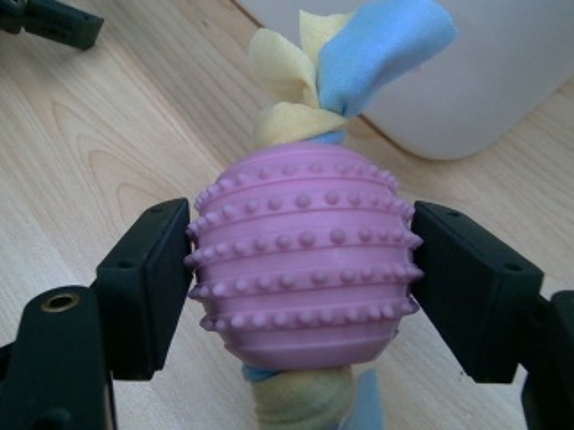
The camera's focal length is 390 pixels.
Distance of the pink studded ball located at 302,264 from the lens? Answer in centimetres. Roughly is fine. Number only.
8
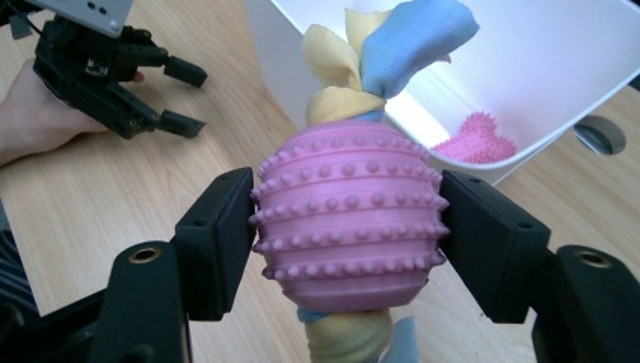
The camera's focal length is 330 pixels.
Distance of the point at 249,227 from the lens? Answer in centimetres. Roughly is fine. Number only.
10
